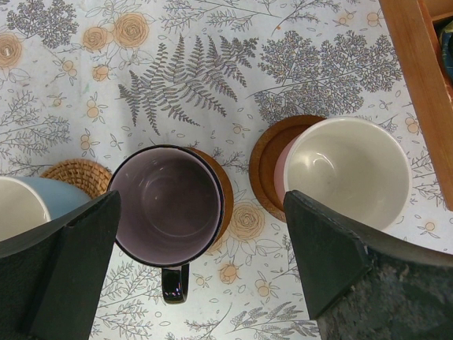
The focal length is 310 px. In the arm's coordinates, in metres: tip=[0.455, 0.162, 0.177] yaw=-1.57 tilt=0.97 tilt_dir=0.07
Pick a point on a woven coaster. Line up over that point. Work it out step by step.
Woven coaster: at (87, 175)
Going straight down, the gripper lands at: (212, 194)
Error right in the image ≈ -0.137 m
Error up in the image ≈ 0.017 m
Image right, in the arm's axes = (cos(yaw), sin(yaw)) = (cos(-1.57), sin(-1.57)) = (0.001, -1.000)
Image up, in the arm's axes = (-sin(yaw), cos(yaw)) = (1.000, 0.001)
Move = error right × image right + error up × image up = -0.137 × (0.001, -1.000) + 0.017 × (1.000, 0.001) = (0.017, 0.137) m
Goal = tip + move = (0.455, 0.162) + (0.017, 0.137) = (0.472, 0.299) m
Distance to move = √(0.017² + 0.137²) = 0.138 m
Already lined up (within 0.02 m)? 0.138 ≥ 0.02, so no
